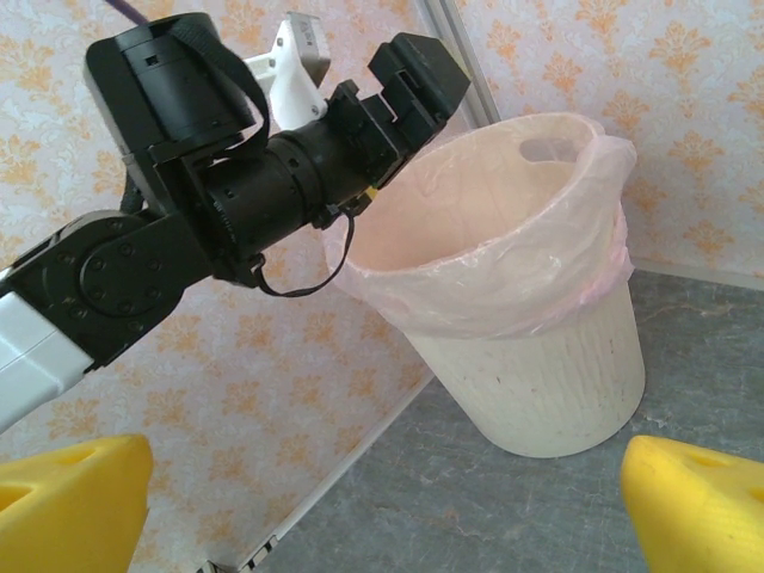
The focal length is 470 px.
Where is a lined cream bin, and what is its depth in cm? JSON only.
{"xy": [492, 253], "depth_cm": 34.2}
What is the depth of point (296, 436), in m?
0.682
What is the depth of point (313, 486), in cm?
71.5
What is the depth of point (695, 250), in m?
0.626
